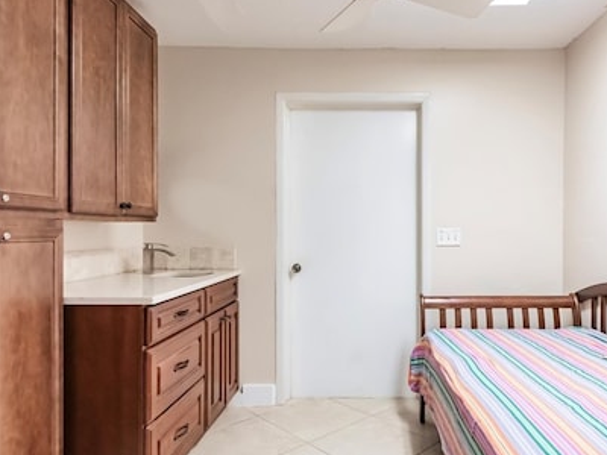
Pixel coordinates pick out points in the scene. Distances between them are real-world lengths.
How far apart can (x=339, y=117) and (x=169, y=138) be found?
1.14 m

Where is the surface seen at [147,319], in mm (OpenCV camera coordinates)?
(-594, 363, 1695)

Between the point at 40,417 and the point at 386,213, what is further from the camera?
the point at 386,213

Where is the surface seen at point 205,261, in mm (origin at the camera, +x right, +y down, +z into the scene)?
(-620, 228, 2796)

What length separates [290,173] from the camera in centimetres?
284

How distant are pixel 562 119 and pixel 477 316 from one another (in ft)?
4.73

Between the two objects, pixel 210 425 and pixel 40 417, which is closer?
pixel 40 417

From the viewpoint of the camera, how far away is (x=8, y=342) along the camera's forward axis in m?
1.50

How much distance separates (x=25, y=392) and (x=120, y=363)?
0.29 m

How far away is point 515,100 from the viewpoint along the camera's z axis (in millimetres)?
2531

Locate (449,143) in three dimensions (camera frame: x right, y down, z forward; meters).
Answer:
(1.00, -0.57, 2.61)

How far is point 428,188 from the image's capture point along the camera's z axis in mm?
2616

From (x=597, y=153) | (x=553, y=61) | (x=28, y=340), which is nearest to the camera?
(x=28, y=340)

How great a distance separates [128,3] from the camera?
2276 millimetres

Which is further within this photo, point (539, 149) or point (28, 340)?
point (539, 149)

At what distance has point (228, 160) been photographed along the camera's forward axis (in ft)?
9.15

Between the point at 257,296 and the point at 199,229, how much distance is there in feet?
1.93

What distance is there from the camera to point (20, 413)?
1.54m

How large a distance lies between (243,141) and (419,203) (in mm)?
1262

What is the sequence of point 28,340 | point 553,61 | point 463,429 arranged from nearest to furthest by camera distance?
point 463,429, point 28,340, point 553,61

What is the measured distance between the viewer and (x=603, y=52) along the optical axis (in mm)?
2042

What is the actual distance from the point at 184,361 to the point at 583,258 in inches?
91.1

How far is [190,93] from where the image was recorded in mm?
2818
